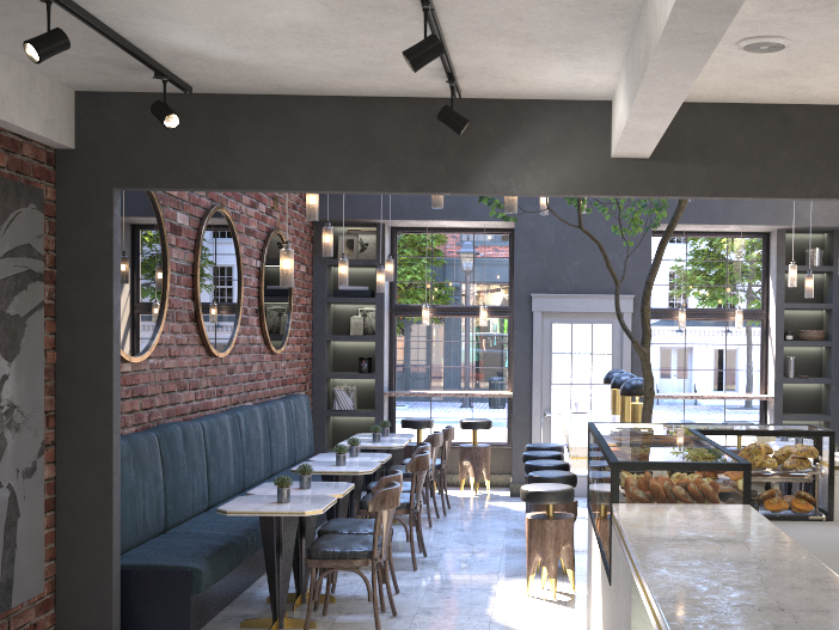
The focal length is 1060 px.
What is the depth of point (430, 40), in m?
3.85
